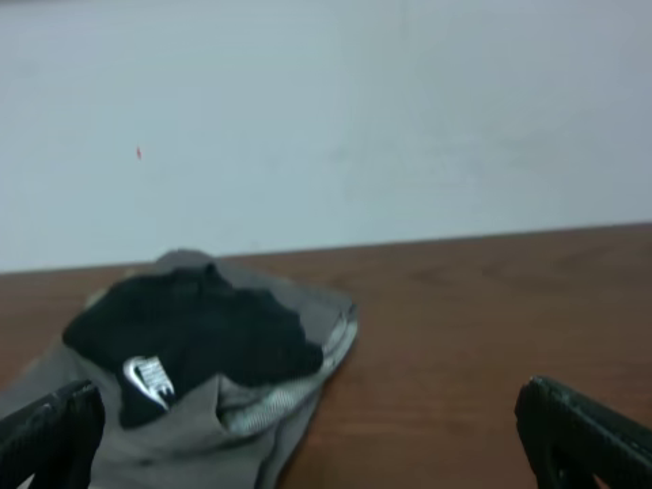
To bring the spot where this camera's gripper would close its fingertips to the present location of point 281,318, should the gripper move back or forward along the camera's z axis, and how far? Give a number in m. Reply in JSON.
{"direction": "forward", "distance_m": 0.278}

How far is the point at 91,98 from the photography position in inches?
22.36

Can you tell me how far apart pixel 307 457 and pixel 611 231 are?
0.591 m

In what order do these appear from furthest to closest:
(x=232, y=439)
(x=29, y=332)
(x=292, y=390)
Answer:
(x=29, y=332), (x=292, y=390), (x=232, y=439)

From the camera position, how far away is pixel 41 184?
61.1 centimetres

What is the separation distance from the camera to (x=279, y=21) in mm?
545

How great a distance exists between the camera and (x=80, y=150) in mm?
595

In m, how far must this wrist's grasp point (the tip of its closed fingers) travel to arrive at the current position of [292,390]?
0.264

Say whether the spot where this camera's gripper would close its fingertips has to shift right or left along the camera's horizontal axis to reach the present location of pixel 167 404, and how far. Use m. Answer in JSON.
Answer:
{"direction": "left", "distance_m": 0.105}

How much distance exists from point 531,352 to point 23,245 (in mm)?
706

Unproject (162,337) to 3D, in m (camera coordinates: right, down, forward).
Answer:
(-0.127, 0.072, 0.336)

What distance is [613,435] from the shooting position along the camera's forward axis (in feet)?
0.226

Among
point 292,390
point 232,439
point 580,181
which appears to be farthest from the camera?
point 580,181

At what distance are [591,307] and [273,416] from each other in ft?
1.321

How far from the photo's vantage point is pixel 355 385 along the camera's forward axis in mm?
427

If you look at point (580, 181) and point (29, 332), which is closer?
point (29, 332)

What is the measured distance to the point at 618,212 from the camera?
27.26 inches

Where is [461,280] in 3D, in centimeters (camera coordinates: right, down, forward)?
(17.6, 4.7, 58.3)

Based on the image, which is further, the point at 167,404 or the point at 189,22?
the point at 189,22

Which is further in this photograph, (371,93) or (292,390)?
(371,93)

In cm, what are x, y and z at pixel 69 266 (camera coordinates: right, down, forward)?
(-39.9, 3.5, 67.0)

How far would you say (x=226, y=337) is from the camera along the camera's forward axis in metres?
0.339

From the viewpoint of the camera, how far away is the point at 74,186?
2.022 feet

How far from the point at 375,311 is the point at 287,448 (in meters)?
0.228

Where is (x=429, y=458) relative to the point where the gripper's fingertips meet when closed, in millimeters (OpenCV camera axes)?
(86, 136, 256)

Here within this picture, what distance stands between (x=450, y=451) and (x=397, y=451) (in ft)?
0.139

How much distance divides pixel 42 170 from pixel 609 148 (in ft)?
2.655
